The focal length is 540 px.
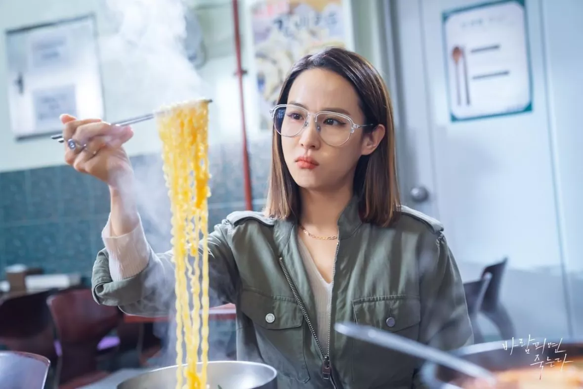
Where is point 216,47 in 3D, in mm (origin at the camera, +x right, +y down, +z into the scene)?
(-466, -916, 3371)

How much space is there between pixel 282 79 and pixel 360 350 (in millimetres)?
2164

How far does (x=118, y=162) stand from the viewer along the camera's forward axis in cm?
125

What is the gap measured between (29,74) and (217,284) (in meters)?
3.24

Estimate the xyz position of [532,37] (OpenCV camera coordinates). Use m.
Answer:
(1.30, -0.85, 2.92)

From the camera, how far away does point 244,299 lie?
1.51 meters

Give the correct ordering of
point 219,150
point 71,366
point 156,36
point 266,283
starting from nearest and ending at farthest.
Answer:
point 266,283 < point 156,36 < point 71,366 < point 219,150

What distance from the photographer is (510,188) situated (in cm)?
300

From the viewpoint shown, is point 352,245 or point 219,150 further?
point 219,150

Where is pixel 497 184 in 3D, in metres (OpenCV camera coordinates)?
(1.15, -0.06, 3.03)

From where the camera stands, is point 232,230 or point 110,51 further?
point 110,51

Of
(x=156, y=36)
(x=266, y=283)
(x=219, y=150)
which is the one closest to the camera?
(x=266, y=283)

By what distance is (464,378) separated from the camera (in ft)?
2.89

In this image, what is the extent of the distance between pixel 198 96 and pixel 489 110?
179 cm

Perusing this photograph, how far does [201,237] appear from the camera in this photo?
1862 millimetres

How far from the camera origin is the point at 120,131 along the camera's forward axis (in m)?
1.24

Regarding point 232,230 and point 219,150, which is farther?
point 219,150

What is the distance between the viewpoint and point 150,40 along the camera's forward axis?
6.96 ft

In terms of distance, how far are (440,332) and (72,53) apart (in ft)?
11.1

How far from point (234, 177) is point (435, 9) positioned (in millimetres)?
1540

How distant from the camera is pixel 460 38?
3.06 metres

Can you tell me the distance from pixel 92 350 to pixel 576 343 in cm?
256

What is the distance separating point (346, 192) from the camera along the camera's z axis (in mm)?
1618
